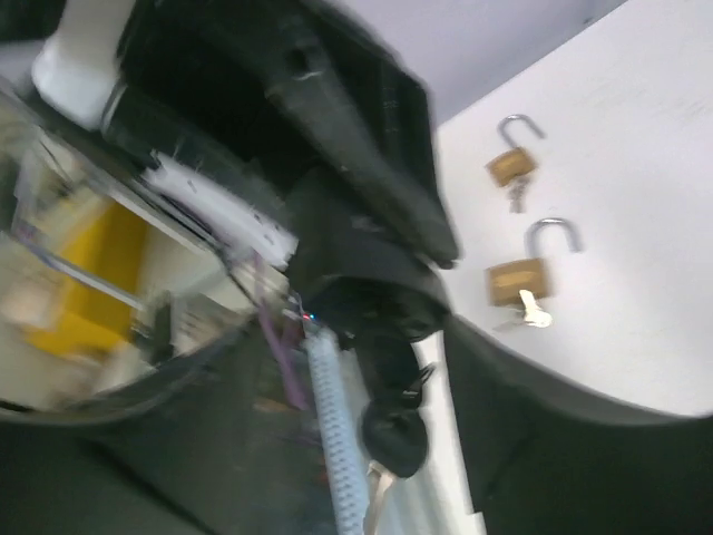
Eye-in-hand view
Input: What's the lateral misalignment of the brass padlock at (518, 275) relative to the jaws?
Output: 7.6 in right.
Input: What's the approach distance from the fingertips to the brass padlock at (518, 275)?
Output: 9.7 in.
